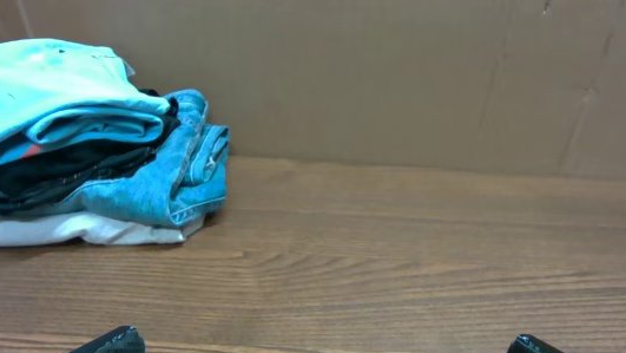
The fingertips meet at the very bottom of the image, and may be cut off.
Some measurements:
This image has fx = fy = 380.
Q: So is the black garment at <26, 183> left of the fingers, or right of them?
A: In the photo, the black garment at <26, 183> is found to the left of the gripper.
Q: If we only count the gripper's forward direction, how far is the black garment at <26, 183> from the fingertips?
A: In the pointing direction, the distance still to close between the jaws and the black garment at <26, 183> is 252 mm.
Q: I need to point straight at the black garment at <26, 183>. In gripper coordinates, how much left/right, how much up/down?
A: The sideways and vertical offset from the gripper's axis to the black garment at <26, 183> is 276 mm to the left and 56 mm down.
